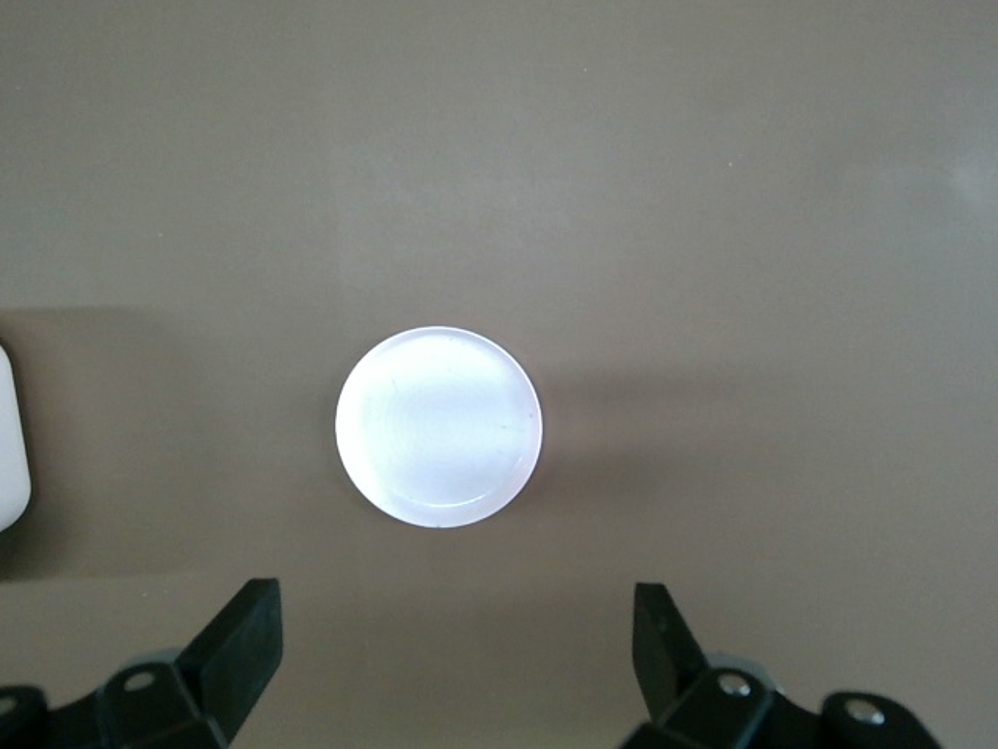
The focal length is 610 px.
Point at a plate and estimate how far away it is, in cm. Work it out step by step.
Pixel: (438, 412)
Edges: (336, 426), (541, 426)
Size in pixels = 541 − 336 = 205 px
Physical size ≈ 18.6 cm
Distance = focal length × physical size ÷ size in pixels = 610 × 18.6 ÷ 205 = 55.3 cm
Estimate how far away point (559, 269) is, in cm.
53.9
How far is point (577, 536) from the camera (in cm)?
57.5
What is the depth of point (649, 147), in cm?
52.3
